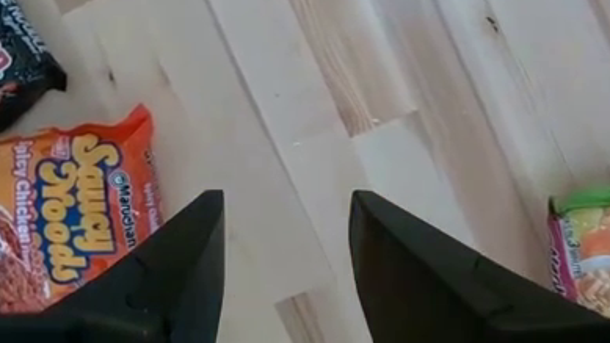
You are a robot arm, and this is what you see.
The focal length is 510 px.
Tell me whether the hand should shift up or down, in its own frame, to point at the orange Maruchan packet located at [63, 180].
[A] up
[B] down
[B]

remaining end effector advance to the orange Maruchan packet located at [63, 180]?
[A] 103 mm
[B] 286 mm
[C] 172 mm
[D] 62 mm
[C]

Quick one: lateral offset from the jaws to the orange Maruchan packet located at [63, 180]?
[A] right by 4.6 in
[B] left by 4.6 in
[B]

